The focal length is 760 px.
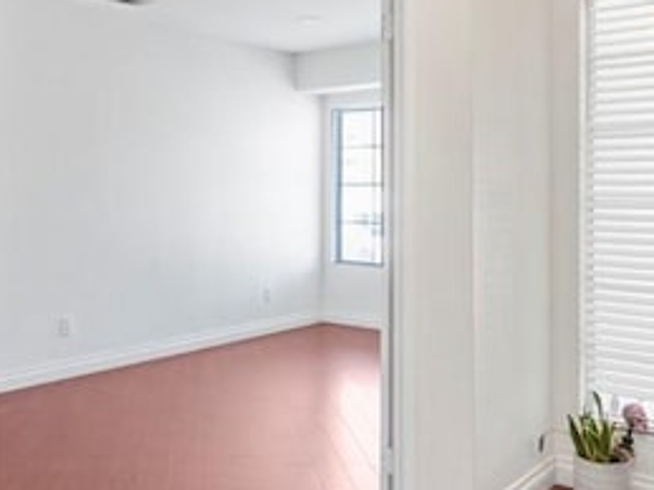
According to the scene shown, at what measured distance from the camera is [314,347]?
6.38 metres

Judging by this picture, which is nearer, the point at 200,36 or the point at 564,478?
the point at 564,478

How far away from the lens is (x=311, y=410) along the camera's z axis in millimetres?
4516

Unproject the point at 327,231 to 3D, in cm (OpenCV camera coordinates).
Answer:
(-2, -14, 755)

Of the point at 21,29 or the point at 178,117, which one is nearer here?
the point at 21,29

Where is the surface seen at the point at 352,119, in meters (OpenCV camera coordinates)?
(0.23, -1.23, 7.47)

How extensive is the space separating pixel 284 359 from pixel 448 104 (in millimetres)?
3524

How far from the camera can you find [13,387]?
15.6 feet

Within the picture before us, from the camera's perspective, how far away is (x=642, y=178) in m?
3.15

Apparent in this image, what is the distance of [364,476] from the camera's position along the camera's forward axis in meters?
3.44

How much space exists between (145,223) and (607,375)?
3.57m

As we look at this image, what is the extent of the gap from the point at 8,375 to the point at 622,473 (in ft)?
11.8

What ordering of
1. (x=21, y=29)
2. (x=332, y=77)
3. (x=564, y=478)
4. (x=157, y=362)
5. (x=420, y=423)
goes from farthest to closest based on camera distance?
(x=332, y=77) → (x=157, y=362) → (x=21, y=29) → (x=564, y=478) → (x=420, y=423)

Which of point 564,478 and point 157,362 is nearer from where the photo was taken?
point 564,478

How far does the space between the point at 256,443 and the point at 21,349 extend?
6.27 ft

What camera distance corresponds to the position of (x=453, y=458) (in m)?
2.74

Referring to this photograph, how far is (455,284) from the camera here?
8.97 feet

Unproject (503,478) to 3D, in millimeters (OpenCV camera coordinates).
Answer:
(660, 884, 2976)

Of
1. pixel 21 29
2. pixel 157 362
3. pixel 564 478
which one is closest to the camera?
pixel 564 478

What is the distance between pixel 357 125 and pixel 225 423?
3995mm

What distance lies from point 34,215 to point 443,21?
326 cm

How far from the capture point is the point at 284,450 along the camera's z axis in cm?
377

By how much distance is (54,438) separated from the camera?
12.6ft
